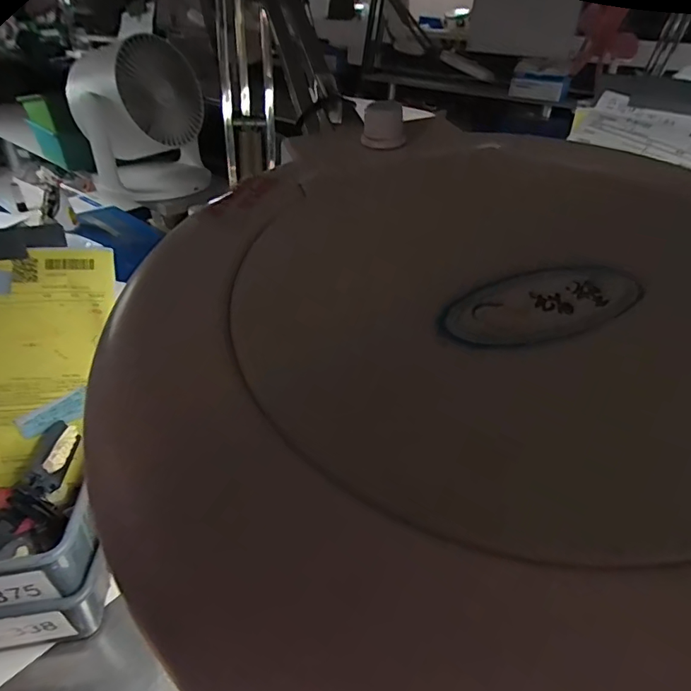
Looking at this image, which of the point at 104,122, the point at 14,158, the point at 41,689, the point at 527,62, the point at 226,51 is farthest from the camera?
the point at 527,62

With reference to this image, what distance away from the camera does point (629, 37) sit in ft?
5.065

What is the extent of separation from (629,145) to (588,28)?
160.0 cm

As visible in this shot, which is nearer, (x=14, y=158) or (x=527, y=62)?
(x=14, y=158)

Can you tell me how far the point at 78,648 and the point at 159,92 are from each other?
2.218 feet

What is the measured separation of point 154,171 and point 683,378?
88.1 centimetres

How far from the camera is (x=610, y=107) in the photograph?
1.442 ft

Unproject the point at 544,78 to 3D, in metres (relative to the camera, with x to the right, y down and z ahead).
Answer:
(0.738, -0.992, 1.783)

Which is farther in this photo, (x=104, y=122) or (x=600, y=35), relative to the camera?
(x=600, y=35)

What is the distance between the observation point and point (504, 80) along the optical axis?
1841 mm

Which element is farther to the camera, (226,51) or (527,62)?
(527,62)

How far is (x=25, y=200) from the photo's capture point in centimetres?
102.8

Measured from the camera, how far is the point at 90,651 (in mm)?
343

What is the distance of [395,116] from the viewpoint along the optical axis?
184mm

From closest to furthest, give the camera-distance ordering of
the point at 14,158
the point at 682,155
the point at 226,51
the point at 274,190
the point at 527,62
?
the point at 274,190 → the point at 682,155 → the point at 226,51 → the point at 14,158 → the point at 527,62

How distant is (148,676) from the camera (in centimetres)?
33.0

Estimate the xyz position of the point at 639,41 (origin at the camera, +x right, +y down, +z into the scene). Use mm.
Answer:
(948, -982, 1552)

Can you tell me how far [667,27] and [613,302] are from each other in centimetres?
197.0

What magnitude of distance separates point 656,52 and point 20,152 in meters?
1.976

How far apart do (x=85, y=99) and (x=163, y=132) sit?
112mm

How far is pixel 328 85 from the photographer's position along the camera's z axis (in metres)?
0.255

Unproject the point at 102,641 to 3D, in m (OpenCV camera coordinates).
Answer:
(-0.176, 0.214, 0.348)

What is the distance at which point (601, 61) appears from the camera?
162.4 cm
